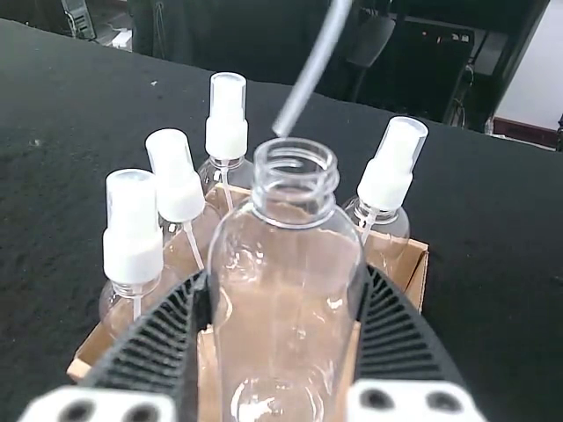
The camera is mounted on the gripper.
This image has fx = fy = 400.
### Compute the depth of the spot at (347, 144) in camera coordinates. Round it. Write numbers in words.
Thirty-eight centimetres.

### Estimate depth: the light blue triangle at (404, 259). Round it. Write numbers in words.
Light blue triangle not visible.

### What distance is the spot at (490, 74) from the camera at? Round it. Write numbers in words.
One hundred forty-five centimetres.

